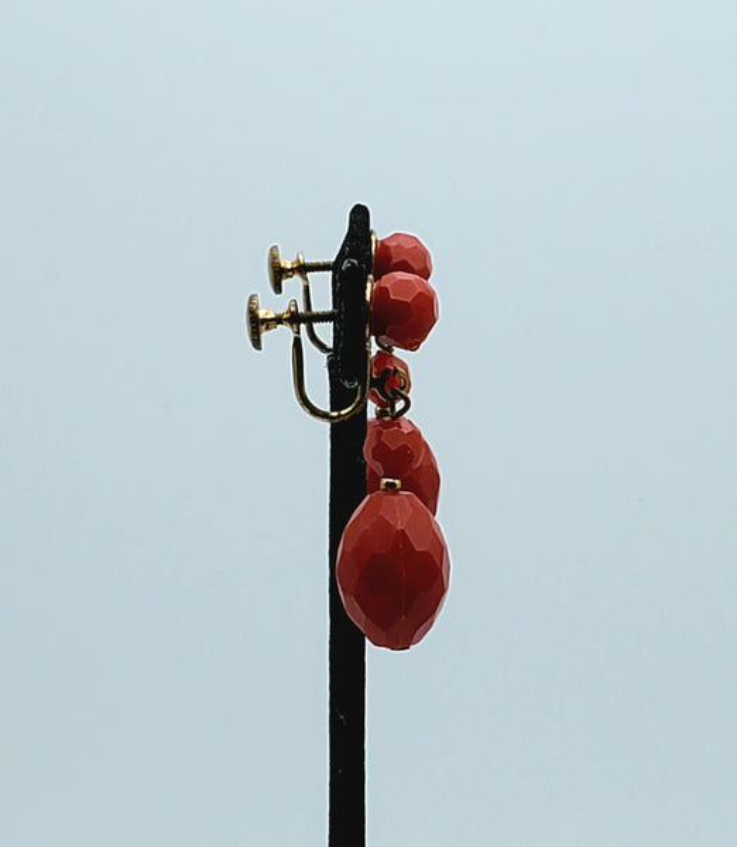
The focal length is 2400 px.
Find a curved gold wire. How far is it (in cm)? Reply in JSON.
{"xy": [301, 376], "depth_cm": 26.8}
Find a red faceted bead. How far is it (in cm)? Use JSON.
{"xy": [393, 569], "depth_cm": 26.1}
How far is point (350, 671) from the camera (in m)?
0.274
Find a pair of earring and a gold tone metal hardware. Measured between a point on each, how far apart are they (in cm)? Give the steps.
Pair of earring: pixel (396, 470), depth: about 27.7 cm
Gold tone metal hardware: pixel (298, 353), depth: about 26.9 cm
Offset in the image plane: about 1.7 cm
Depth offset = 27.7 - 26.9 = 0.8 cm
Total distance = sqrt(offset in the image plane^2 + depth offset^2) = sqrt(1.7^2 + 0.8^2) = 1.9 cm
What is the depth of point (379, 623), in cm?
26.2
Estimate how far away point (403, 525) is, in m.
0.262
